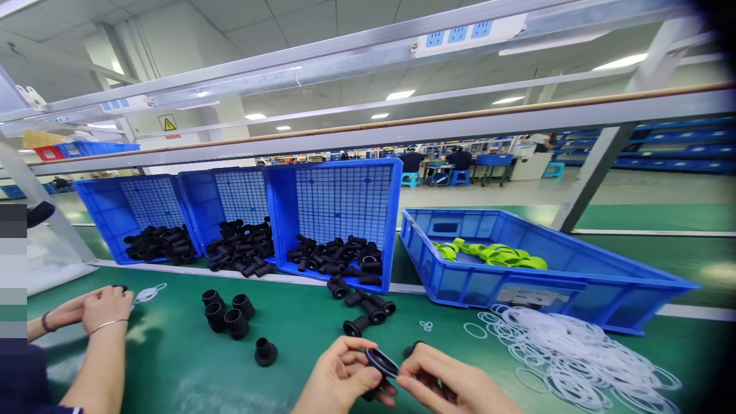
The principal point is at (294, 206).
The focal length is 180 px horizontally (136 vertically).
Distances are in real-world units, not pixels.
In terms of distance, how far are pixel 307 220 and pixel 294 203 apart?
107mm

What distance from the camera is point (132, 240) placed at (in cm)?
80.1

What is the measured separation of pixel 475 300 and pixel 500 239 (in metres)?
0.504

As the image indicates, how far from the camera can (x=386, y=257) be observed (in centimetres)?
46.3

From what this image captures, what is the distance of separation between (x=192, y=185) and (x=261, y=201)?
10.90 inches

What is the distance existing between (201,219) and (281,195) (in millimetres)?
413

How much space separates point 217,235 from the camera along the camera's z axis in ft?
2.730

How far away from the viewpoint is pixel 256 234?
784mm

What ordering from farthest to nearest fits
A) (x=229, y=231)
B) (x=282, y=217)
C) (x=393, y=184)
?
(x=229, y=231) > (x=282, y=217) > (x=393, y=184)

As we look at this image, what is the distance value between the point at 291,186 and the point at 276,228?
0.650 ft

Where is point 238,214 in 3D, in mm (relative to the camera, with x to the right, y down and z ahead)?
(-264, 51, 851)

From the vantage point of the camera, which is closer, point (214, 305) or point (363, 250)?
point (214, 305)

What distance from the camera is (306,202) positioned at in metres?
0.684

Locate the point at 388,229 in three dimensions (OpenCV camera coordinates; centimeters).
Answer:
(22.9, 7.2, 44.0)

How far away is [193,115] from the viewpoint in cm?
182.5

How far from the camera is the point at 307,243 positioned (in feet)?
2.283

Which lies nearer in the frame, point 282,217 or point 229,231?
point 282,217

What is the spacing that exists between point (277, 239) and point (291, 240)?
96 millimetres

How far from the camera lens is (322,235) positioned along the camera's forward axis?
27.80 inches

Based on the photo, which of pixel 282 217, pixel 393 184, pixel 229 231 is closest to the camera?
pixel 393 184

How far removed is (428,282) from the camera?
20.30 inches

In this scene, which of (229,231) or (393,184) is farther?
(229,231)

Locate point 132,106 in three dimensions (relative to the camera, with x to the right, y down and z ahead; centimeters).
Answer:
(-54.8, -44.6, 61.0)
